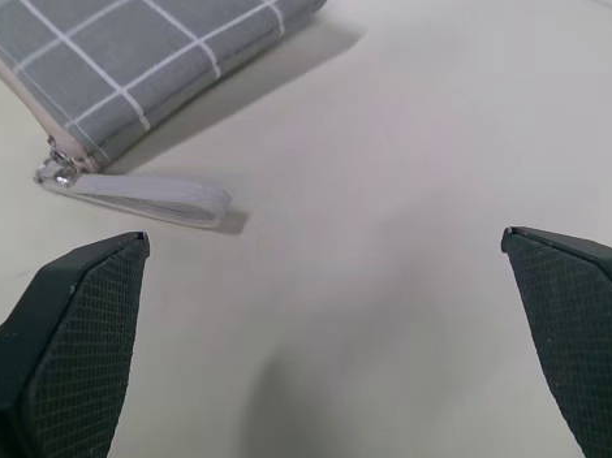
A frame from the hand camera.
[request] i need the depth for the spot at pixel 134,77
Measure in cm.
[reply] The spot at pixel 134,77 sits about 18.3 centimeters away.
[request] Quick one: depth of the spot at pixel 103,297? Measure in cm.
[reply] The camera is 7.7 centimeters from the spot at pixel 103,297.
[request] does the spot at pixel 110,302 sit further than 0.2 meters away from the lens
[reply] no
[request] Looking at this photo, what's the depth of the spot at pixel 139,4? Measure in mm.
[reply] Somewhere near 205 millimeters.
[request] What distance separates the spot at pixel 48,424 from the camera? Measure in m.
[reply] Roughly 0.059 meters.
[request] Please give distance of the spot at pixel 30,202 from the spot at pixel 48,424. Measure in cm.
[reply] Around 11.9 centimeters.
